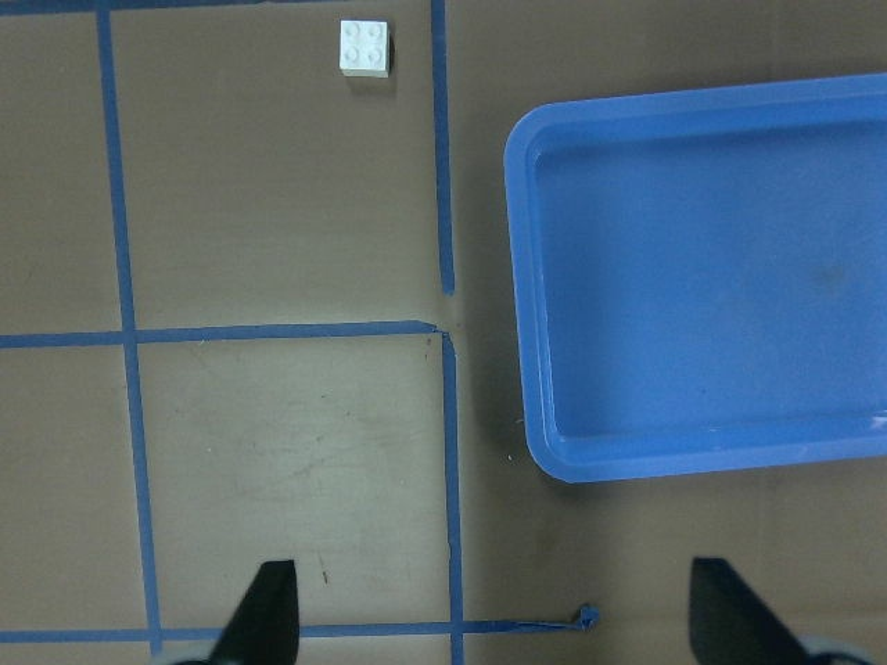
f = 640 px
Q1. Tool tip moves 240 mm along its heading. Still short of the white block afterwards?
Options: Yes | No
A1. Yes

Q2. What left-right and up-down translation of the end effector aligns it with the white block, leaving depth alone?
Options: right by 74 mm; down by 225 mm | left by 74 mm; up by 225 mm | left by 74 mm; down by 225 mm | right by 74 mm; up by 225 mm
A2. left by 74 mm; up by 225 mm

